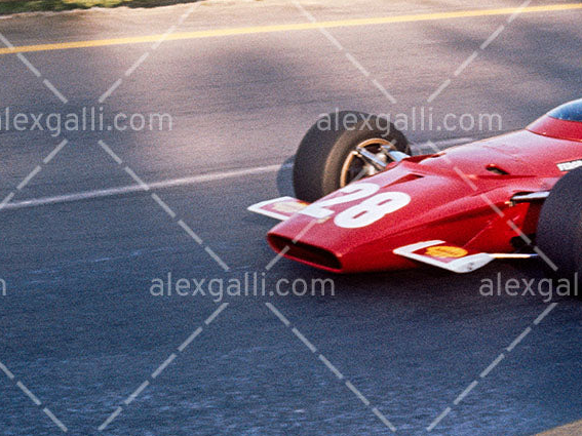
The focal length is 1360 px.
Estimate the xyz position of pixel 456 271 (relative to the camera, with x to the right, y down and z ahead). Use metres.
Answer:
(0.75, 0.24, 6.15)

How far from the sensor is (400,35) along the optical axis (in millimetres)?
12591

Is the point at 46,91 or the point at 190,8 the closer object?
the point at 46,91

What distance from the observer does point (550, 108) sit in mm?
10299

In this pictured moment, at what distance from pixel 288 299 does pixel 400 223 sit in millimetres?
630

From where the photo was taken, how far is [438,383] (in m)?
5.46

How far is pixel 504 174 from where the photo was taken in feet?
21.9

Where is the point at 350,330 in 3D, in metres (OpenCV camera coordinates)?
(0.26, 0.50, 5.99)

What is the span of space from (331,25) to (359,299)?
271 inches

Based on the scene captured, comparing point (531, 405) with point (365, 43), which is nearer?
point (531, 405)

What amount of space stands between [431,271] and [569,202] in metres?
0.91

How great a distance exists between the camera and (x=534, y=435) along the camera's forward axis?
4.96m

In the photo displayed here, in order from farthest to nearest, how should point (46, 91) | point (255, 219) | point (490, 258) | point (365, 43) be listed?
point (365, 43)
point (46, 91)
point (255, 219)
point (490, 258)

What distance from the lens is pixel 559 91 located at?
10.9 meters

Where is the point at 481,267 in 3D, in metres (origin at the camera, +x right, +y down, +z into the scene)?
(0.94, 0.24, 6.66)

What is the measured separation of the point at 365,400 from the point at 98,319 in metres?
1.43

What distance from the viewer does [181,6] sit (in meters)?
13.2

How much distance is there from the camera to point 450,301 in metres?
6.37

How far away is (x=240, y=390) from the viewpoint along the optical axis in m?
5.36

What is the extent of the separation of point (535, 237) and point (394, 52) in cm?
571

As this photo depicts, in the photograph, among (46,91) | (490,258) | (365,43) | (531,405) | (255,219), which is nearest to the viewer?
(531,405)

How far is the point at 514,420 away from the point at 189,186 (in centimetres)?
358

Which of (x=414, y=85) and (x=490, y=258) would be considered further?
(x=414, y=85)
